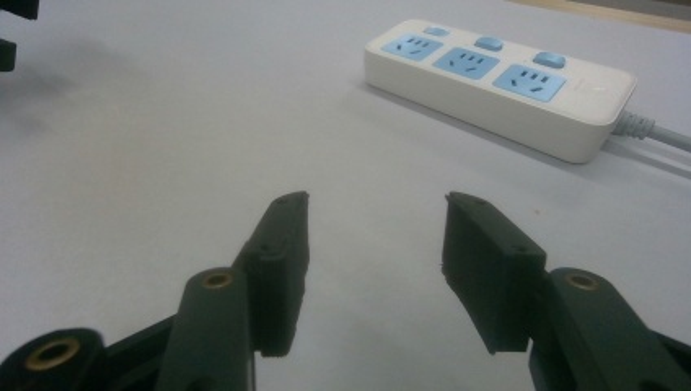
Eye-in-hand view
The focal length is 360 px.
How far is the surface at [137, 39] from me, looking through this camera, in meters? 0.355 m
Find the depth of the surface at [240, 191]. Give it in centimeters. 20.6 cm
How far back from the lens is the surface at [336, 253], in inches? 6.8 in
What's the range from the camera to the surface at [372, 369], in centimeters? 13.7 cm
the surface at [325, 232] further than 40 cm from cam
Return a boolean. false
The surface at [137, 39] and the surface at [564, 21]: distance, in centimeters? 42.4 cm
